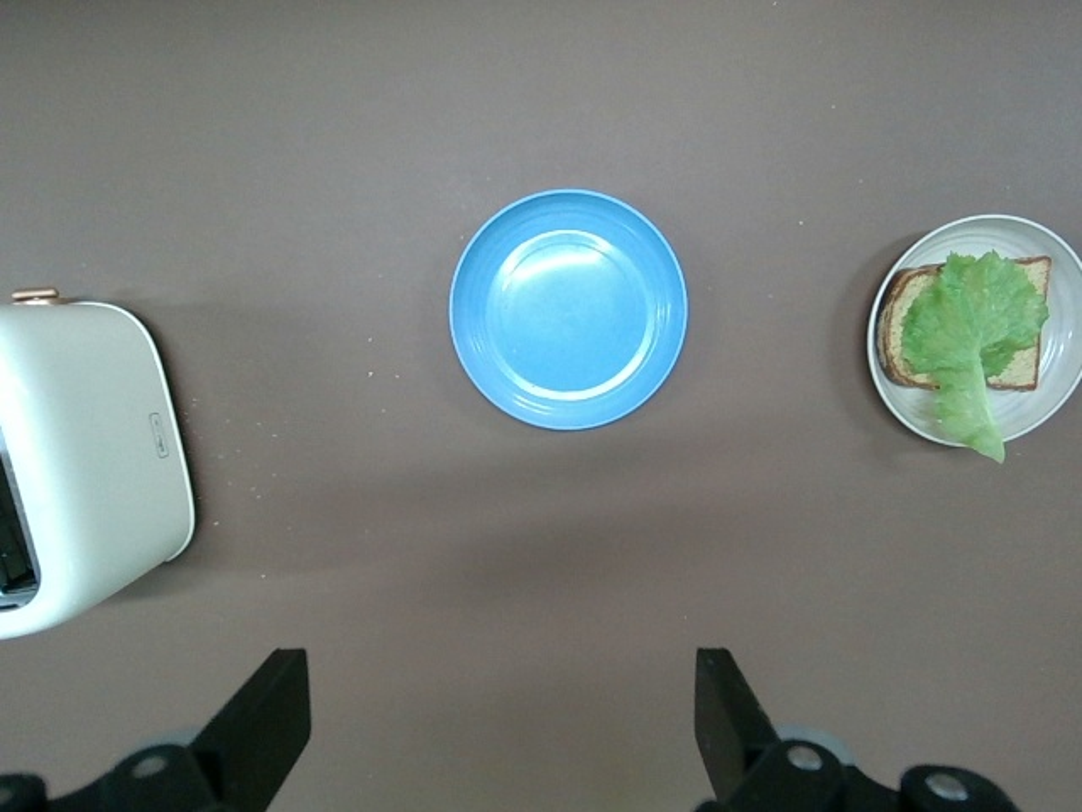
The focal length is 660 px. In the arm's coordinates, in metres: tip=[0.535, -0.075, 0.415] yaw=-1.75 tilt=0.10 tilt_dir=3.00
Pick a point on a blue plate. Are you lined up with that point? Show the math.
Blue plate: at (568, 295)
Going straight down, the gripper lands at: (532, 398)
Offset right in the image ≈ 0.033 m
Offset up in the image ≈ 0.087 m
Image right, in the arm's axes = (cos(yaw), sin(yaw)) = (cos(-1.75), sin(-1.75)) = (-0.178, -0.984)
Image up, in the arm's axes = (-sin(yaw), cos(yaw)) = (0.984, -0.178)
Move = offset right × image right + offset up × image up = 0.033 × (-0.178, -0.984) + 0.087 × (0.984, -0.178) = (0.080, -0.048) m
Goal = tip + move = (0.535, -0.075) + (0.080, -0.048) = (0.615, -0.123) m
Distance to move = √(0.080² + (-0.048)²) = 0.093 m
Lined up (within 0.02 m)? 0.093 ≥ 0.02, so no
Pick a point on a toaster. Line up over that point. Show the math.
Toaster: at (95, 486)
Going straight down, the gripper lands at: (532, 398)
Offset right in the image ≈ -0.305 m
Offset up in the image ≈ -0.034 m
Image right, in the arm's axes = (cos(yaw), sin(yaw)) = (cos(-1.75), sin(-1.75)) = (-0.178, -0.984)
Image up, in the arm's axes = (-sin(yaw), cos(yaw)) = (0.984, -0.178)
Move = offset right × image right + offset up × image up = -0.305 × (-0.178, -0.984) + (-0.034) × (0.984, -0.178) = (0.021, 0.306) m
Goal = tip + move = (0.535, -0.075) + (0.021, 0.306) = (0.556, 0.231) m
Distance to move = √(0.021² + 0.306²) = 0.307 m
Lined up before moving (within 0.02 m)? 0.307 ≥ 0.02, so no
